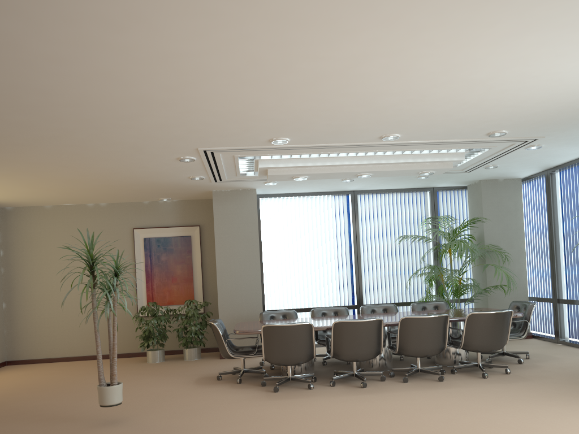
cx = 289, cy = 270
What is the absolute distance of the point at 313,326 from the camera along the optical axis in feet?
20.2

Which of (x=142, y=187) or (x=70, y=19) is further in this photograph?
(x=142, y=187)

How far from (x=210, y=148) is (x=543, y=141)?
4.40 m

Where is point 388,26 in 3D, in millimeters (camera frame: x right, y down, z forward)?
(654, -1604, 3287)

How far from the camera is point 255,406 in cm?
557

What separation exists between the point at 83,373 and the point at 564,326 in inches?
323

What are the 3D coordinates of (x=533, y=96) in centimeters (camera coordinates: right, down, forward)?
(236, -168, 482)

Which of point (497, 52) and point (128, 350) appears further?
point (128, 350)

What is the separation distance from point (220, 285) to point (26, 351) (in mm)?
4072

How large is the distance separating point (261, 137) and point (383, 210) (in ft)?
15.8

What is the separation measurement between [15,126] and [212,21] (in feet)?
9.38

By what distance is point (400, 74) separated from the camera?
4.09 m

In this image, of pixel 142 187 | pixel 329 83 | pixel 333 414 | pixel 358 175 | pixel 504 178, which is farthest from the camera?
pixel 504 178

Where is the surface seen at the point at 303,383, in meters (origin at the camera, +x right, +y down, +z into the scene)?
(0.18, 1.50, 6.57)

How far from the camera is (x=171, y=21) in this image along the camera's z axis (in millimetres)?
3073

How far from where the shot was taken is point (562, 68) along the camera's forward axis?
4.15 metres

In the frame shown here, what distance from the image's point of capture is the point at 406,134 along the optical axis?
5955 mm

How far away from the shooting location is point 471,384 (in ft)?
19.8

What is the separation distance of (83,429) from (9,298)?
573cm

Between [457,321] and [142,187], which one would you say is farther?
[142,187]

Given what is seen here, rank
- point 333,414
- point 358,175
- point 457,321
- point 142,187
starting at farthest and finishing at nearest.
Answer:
point 142,187
point 358,175
point 457,321
point 333,414

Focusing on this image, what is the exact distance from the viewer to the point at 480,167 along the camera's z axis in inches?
320

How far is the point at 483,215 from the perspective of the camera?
937cm
